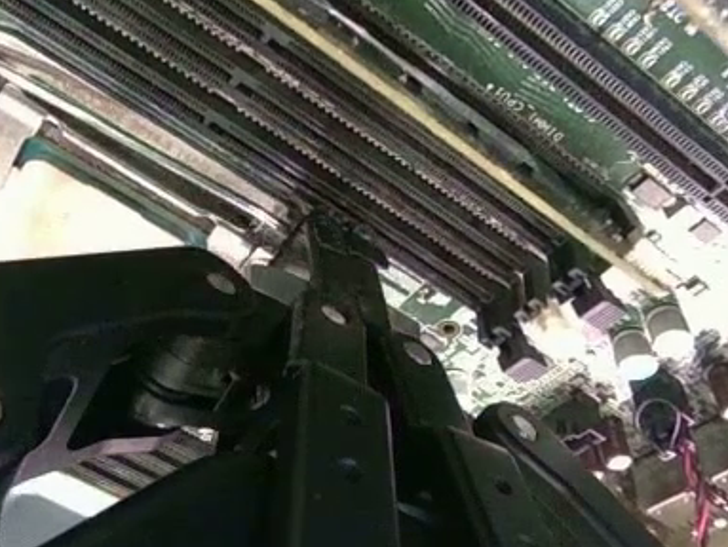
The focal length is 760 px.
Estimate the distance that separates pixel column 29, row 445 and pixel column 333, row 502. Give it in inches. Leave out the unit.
1.2
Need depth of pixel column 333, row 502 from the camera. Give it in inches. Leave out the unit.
3.0
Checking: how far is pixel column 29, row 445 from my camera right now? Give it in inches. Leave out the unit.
2.7
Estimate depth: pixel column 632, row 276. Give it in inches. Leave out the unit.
5.7
